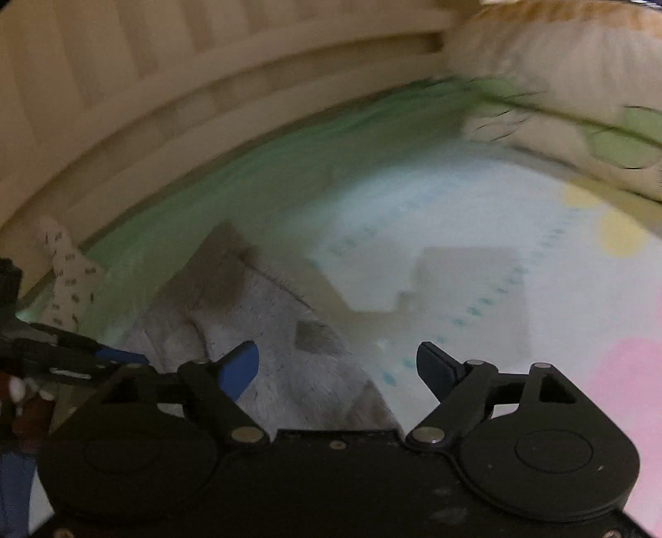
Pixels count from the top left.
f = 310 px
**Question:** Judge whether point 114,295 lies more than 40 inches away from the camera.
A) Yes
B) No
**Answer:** B

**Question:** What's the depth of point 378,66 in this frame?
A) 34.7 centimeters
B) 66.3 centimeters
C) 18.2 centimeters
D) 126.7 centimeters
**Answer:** B

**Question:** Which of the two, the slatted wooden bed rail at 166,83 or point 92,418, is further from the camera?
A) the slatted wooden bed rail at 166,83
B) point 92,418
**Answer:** A

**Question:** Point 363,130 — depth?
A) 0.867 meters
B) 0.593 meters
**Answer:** B

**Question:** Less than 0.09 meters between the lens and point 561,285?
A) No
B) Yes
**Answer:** A

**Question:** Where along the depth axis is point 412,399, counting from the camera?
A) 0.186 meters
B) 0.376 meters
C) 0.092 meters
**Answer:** A

